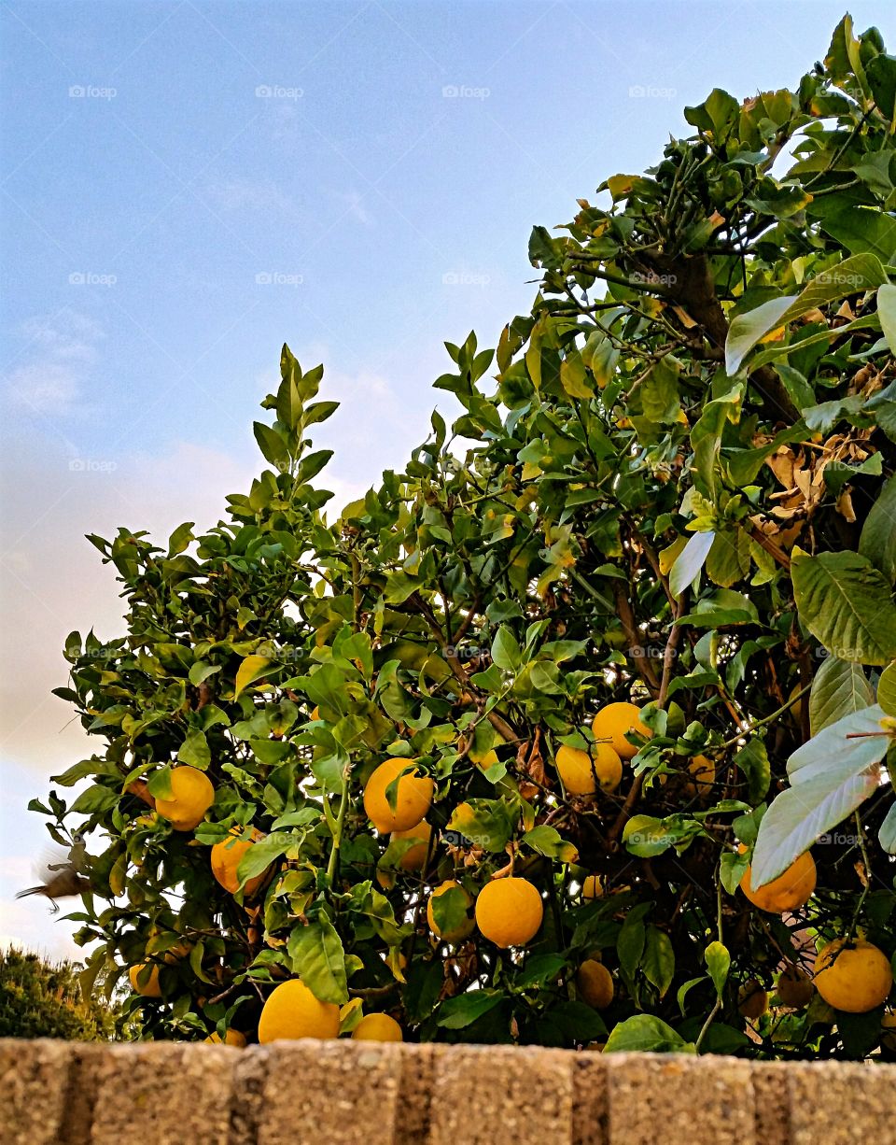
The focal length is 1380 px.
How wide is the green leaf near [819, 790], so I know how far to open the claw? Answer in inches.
roughly 2.1 inches

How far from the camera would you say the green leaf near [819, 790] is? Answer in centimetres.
roughly 93.5 centimetres

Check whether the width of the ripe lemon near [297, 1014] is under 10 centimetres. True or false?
true

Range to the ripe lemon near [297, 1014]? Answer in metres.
roughly 1.176 metres

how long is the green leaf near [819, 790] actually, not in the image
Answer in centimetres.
roughly 14.6 centimetres

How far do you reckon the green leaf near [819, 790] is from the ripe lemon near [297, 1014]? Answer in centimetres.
roughly 50.5 centimetres

